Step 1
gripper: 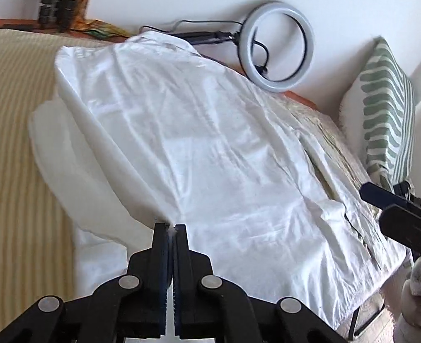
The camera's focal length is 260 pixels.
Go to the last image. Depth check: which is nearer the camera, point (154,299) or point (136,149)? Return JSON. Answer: {"result": "point (154,299)"}
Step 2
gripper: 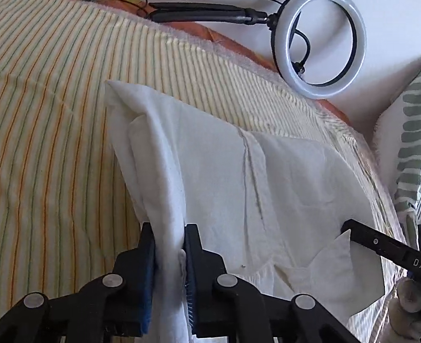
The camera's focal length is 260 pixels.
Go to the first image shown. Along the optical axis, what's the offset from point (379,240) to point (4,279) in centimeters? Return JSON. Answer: {"result_cm": -32.5}
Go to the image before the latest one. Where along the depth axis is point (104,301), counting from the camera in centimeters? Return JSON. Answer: {"result_cm": 6.4}
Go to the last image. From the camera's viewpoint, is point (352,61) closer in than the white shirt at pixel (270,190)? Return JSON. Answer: {"result": false}
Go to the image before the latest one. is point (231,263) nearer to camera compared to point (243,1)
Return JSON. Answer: {"result": true}
